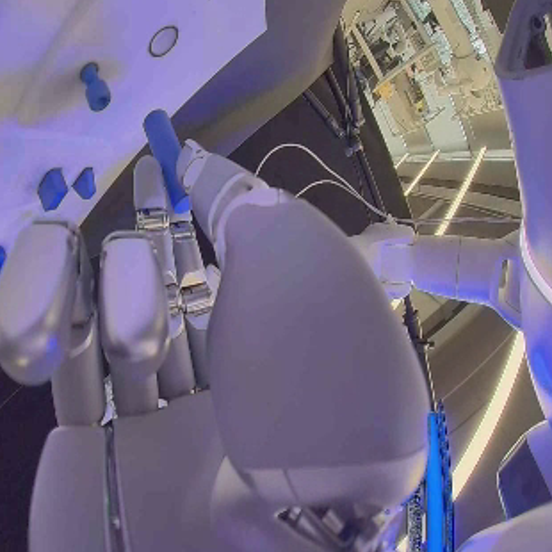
(1) How much distance separates the camera from point x=66, y=82?
Solution: about 77 millimeters
(2) How far back from the lens is point x=95, y=145?
Solution: about 144 millimeters
(3) Can you tell if point x=447, y=257 is more than 670 millimeters away from the camera? (Y/N)
Solution: N
(4) Tell me how far into the scene point x=120, y=154 sits, measured from the camera.
Solution: about 190 millimeters
(5) What is the Euclidean distance between point x=120, y=154 and point x=447, y=257?
Solution: about 492 millimeters
(6) What depth does the camera see point x=125, y=184 at?
Solution: about 274 millimeters
